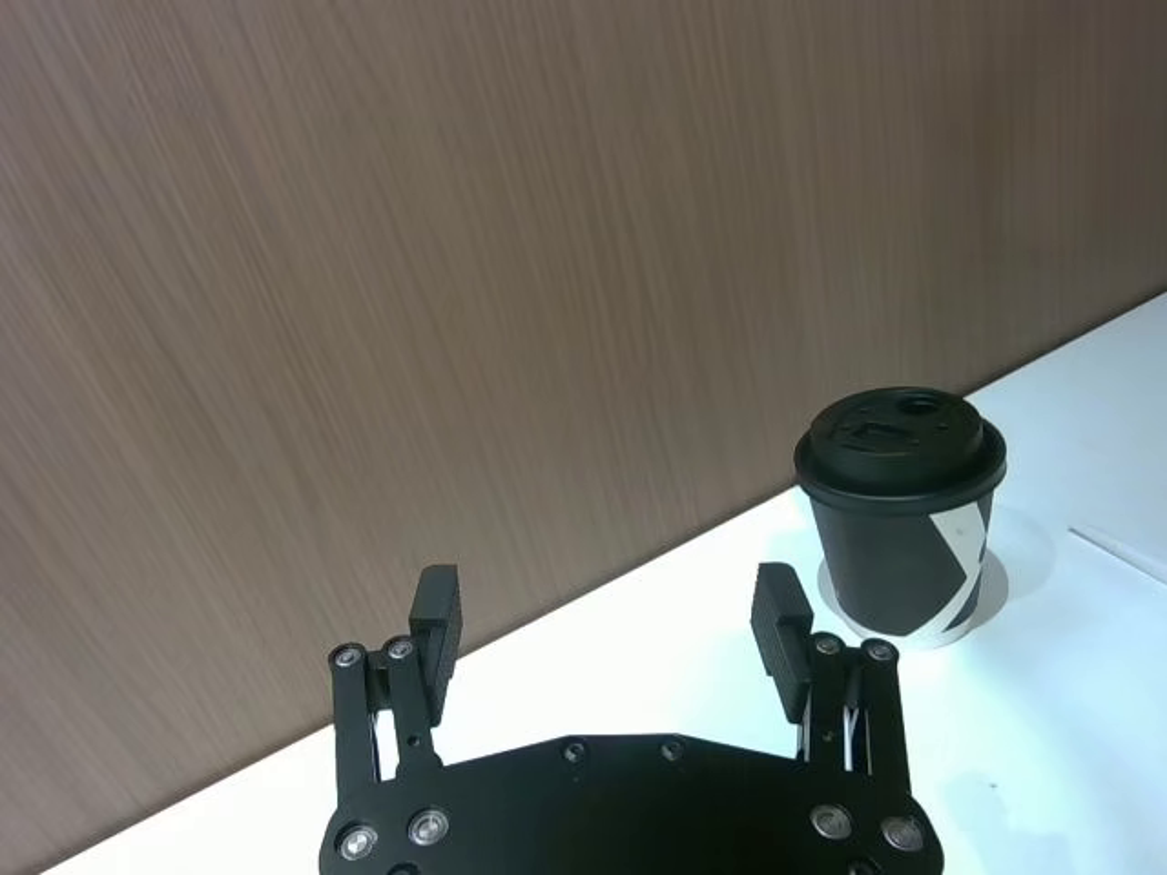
breadth of the small black paper cup ... 0.078 meters
camera range to the small black paper cup ... 0.294 meters
est. length of the small black paper cup ... 0.119 meters
